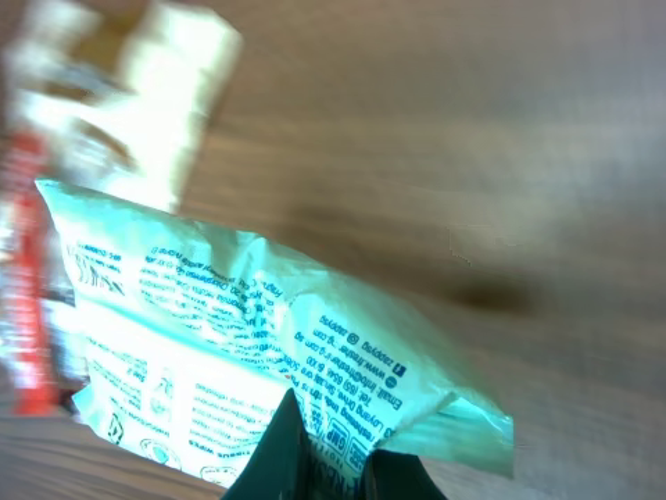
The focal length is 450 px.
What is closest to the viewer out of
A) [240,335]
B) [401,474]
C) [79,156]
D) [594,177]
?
[401,474]

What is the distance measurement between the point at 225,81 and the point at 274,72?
0.095ft

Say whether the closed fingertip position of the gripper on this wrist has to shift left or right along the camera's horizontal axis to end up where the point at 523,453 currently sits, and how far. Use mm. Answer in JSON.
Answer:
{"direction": "right", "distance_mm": 65}

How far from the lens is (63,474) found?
297mm

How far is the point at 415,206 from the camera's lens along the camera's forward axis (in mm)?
174

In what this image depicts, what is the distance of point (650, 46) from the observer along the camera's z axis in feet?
0.444

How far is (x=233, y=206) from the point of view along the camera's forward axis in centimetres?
21.8

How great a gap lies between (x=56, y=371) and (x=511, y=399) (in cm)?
22.4

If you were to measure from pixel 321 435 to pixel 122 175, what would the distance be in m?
0.201

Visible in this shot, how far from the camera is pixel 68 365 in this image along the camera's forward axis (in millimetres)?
238

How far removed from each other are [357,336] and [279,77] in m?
0.161

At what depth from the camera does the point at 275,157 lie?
0.675 ft

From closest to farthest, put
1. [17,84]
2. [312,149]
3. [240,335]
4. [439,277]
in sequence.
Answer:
[240,335], [439,277], [312,149], [17,84]

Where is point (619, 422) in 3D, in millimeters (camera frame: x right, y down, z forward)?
(92, 56, 142)

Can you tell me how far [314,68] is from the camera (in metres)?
0.194

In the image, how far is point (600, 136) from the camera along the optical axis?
0.143 metres

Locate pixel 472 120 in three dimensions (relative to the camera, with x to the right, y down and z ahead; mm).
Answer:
(51, -47, 162)

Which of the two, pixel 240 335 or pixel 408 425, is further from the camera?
pixel 240 335

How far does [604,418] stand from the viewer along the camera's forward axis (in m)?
0.144

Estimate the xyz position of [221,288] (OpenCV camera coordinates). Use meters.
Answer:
(-0.022, 0.008, 0.090)

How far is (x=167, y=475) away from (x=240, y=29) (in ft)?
0.773

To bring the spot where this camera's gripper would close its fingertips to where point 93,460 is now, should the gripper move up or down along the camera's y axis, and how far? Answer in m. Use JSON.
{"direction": "down", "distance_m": 0.096}

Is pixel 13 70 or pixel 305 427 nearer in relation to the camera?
pixel 305 427

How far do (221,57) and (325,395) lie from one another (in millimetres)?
193

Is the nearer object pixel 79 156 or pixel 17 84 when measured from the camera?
pixel 79 156

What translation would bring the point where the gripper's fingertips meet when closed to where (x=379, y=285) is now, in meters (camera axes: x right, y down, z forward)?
(0.017, -0.020, 0.087)

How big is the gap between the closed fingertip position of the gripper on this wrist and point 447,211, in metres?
0.097
